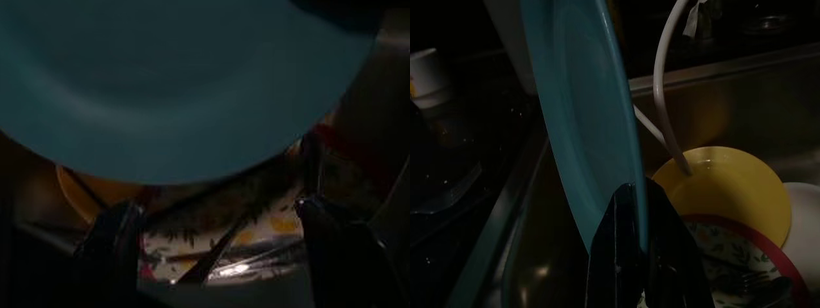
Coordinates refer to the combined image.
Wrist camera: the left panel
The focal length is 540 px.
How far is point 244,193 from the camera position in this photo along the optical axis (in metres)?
0.428

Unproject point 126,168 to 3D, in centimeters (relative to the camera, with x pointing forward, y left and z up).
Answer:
(24.2, 3.6, -0.7)

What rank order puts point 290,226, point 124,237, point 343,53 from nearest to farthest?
point 124,237, point 343,53, point 290,226

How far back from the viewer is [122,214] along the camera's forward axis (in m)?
0.102

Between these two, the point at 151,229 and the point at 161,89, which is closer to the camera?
the point at 161,89

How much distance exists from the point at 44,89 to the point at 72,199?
226 mm

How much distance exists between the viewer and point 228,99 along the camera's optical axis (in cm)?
24.0

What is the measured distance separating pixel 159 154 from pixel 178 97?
0.090 ft

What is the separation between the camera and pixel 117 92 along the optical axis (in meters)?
0.246

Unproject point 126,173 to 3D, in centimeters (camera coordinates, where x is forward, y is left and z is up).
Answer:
(24.2, 3.6, -0.9)

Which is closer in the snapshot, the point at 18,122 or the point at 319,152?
the point at 18,122

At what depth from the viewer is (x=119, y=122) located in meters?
0.248

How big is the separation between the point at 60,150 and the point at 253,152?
88 mm

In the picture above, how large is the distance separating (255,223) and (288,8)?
0.223 meters

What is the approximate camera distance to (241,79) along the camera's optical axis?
0.237 m

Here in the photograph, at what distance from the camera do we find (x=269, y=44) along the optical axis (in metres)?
0.222

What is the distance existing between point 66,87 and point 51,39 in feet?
0.077

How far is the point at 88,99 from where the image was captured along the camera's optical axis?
248mm

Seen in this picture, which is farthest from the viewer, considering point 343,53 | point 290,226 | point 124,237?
point 290,226

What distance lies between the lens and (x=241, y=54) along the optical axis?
9.09 inches

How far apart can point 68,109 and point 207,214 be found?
198 mm

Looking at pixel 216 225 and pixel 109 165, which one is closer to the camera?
pixel 109 165

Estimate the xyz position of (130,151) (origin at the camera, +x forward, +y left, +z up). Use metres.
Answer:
(0.245, 0.035, 0.001)
